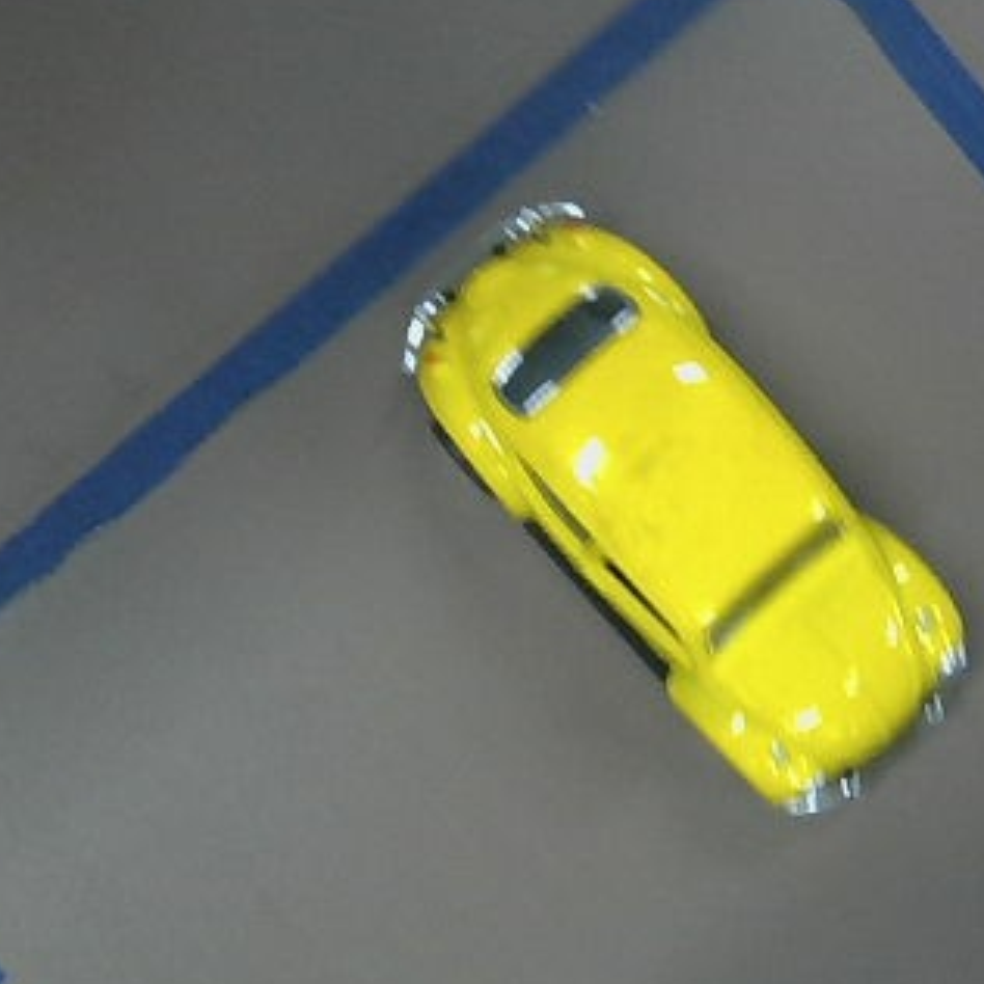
Query: will need to grip the yellow beetle car, how wide is it
(in m)
Result: approx. 0.043 m
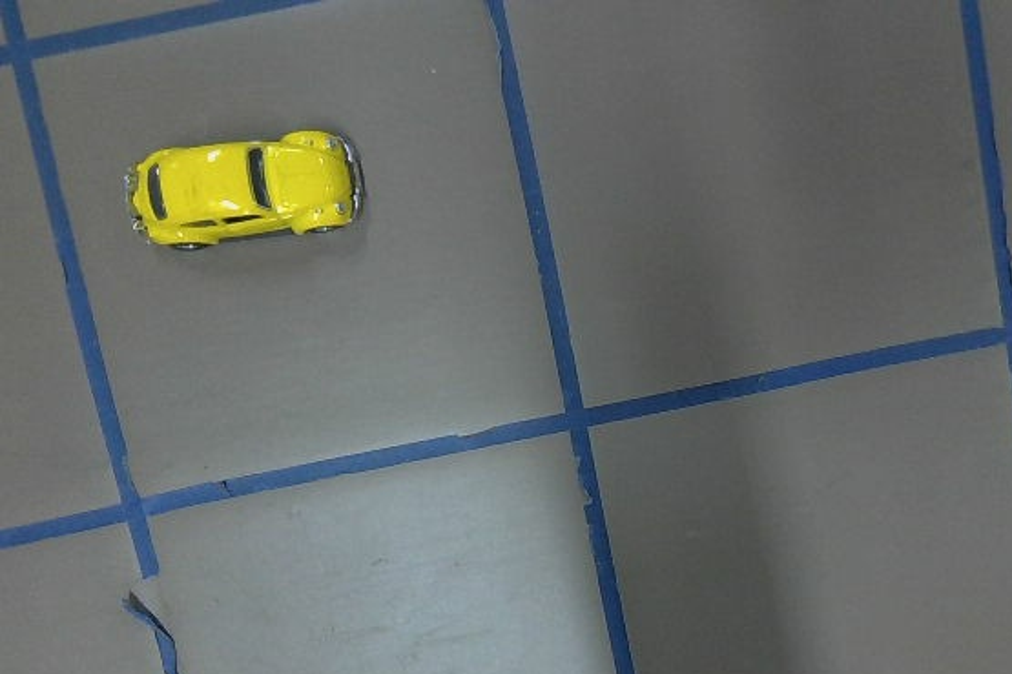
Query: will need to grip the car, how wide is it
(in m)
Result: approx. 0.045 m
